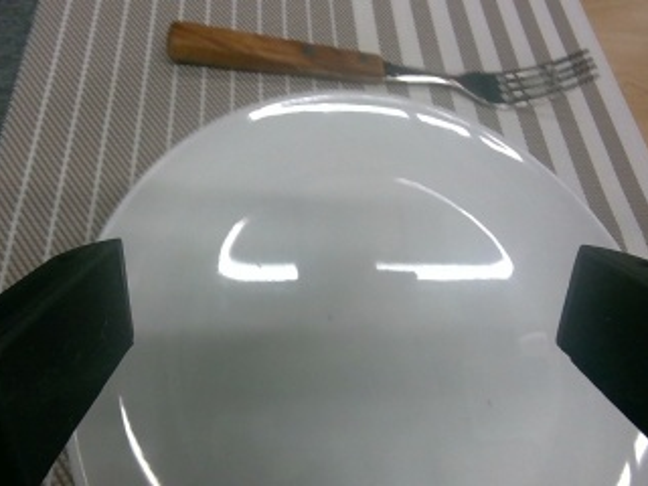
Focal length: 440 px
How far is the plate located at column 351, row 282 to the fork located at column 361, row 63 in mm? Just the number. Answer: 108
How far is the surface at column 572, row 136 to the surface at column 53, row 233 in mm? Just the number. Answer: 240
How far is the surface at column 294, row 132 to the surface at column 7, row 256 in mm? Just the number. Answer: 114
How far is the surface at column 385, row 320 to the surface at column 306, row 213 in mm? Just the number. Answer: 51
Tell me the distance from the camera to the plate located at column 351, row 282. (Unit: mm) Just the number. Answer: 165
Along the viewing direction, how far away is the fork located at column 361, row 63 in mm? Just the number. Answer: 208
